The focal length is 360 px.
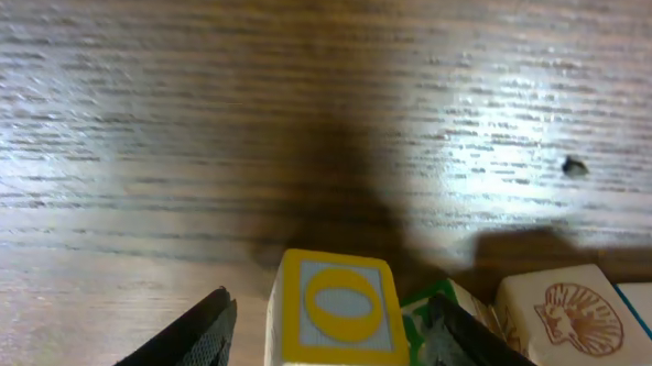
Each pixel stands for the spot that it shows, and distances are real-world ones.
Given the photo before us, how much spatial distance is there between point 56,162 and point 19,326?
0.268ft

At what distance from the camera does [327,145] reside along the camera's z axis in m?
0.074

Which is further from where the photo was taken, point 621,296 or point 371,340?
point 621,296

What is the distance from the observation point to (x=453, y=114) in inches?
2.78

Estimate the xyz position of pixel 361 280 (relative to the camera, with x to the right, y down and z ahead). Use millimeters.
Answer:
(9, 24, 89)

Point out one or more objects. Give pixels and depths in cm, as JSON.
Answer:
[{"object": "yellow-O block", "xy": [336, 300], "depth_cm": 8.3}]

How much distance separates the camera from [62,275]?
0.328ft

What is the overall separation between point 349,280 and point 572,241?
0.066 meters

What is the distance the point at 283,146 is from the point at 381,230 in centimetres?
3.6

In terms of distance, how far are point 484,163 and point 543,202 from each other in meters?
0.024

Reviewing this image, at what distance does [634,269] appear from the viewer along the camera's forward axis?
0.114 meters

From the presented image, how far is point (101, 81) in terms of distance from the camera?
62 mm

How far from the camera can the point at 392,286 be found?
0.297ft

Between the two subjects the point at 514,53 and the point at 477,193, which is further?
the point at 477,193

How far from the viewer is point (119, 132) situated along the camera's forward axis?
6.9 centimetres

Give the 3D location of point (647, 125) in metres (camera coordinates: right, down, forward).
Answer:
(0.068, -0.012, 0.075)

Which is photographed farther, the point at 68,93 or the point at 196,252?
the point at 196,252

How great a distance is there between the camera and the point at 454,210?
0.090 meters
